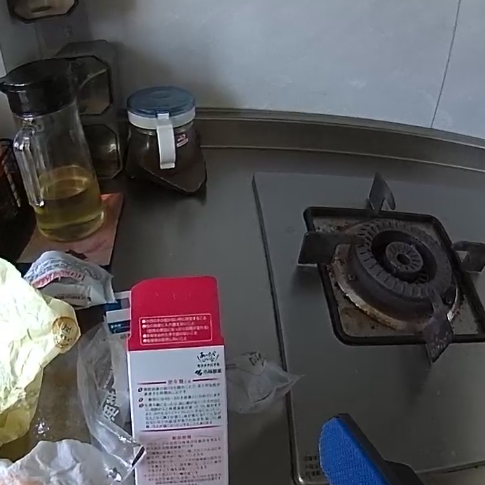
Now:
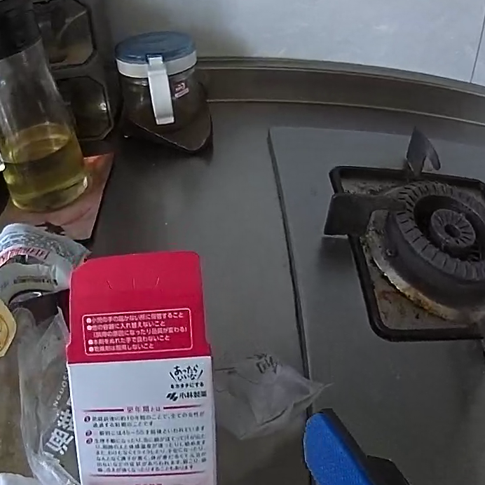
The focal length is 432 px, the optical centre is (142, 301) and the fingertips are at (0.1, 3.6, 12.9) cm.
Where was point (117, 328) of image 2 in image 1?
[162, 326]
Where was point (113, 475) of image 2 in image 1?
[156, 430]
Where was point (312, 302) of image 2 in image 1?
[289, 316]
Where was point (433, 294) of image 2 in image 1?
[385, 310]
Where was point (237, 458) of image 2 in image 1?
[237, 429]
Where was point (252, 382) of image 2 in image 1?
[247, 371]
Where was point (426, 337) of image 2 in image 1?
[380, 342]
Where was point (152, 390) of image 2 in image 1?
[185, 368]
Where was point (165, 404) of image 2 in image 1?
[193, 378]
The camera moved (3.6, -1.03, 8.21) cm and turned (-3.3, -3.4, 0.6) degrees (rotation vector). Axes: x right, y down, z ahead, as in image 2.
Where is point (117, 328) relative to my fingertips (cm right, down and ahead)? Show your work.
Same point in image 1: (162, 326)
Lens distortion: small
Corrected for the turn = (162, 326) rotated by (3.3, 3.4, -0.6) degrees = (188, 301)
Shift in x = 188 − 117 = 71 px
Pixels from centre = 188 − 142 = 46 px
Depth = (focal length × move right − pixels from centre × move ahead) ÷ shift = (432 × 3.6 − 46 × 8.21) ÷ 71 = (1555.2 − 377.66) ÷ 71 = 1177.54 ÷ 71 = 16.6 cm
Right of the camera = (x − centre x) × depth ÷ focal length = (117 − 142) × 16.6 ÷ 432 = -1.0 cm
Down from the camera = (y − centre y) × depth ÷ focal length = (328 − 301) × 16.6 ÷ 432 = 1.0 cm
From the fingertips = (right, down, depth) − fingertips = (-1.0, 1.0, 16.6) − (0.1, 3.6, 12.9) = (-1.1, -2.6, 3.7) cm
Would the fingertips close on that exact spot? no
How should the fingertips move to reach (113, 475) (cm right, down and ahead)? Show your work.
Same point in image 1: (156, 430)
Lens distortion: large, but it has little effect on this depth
Corrected for the turn = (156, 430) rotated by (3.3, 3.4, -0.6) degrees = (183, 403)
Shift in y = 403 − 475 = -72 px
Pixels from centre = 403 − 301 = 102 px
Depth = (focal length × move down − pixels from centre × move ahead) ÷ shift = (432 × (-1.03) − 102 × 8.21) ÷ (-72) = (-444.96 − 837.42) ÷ (-72) = -1282.38 ÷ (-72) = 17.8 cm
Right of the camera ≈ -1.3 cm
Down from the camera ≈ 7.6 cm
From the fingertips = (right, down, depth) − fingertips = (-1.3, 7.6, 17.8) − (0.1, 3.6, 12.9) = (-1.4, 4.0, 4.9) cm
Would the fingertips close on that exact spot? no
